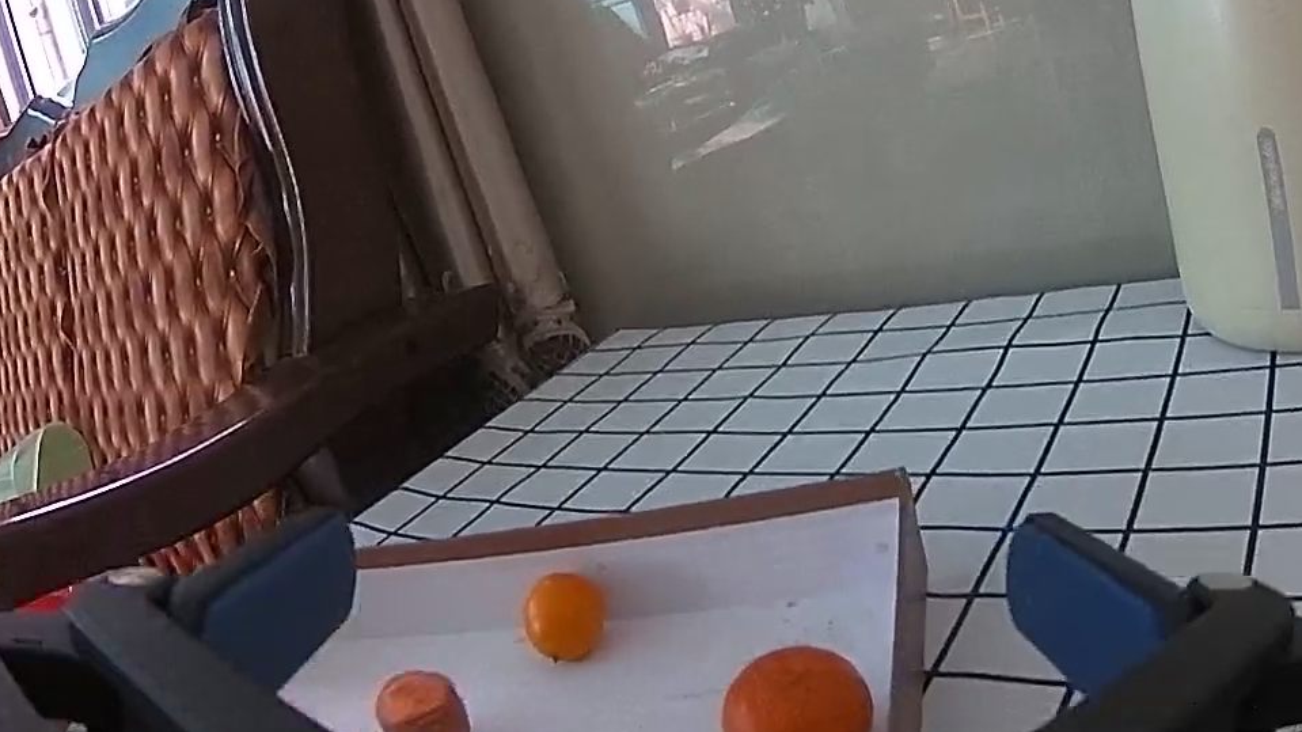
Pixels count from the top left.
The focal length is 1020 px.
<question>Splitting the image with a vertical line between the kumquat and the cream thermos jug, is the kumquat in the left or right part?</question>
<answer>left</answer>
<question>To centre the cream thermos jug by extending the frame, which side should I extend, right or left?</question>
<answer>right</answer>
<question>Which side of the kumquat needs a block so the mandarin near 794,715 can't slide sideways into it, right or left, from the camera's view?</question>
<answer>right</answer>
